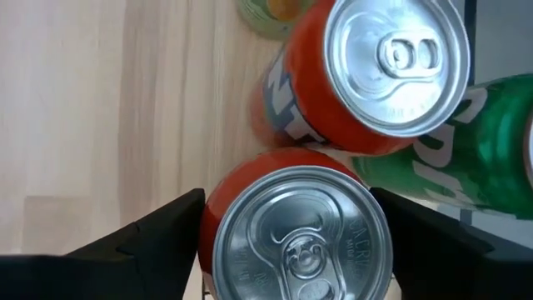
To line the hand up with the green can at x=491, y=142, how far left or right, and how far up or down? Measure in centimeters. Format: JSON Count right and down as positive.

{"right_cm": 8.0, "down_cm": -2.2}

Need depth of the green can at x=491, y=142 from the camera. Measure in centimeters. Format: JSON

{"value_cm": 10.6}

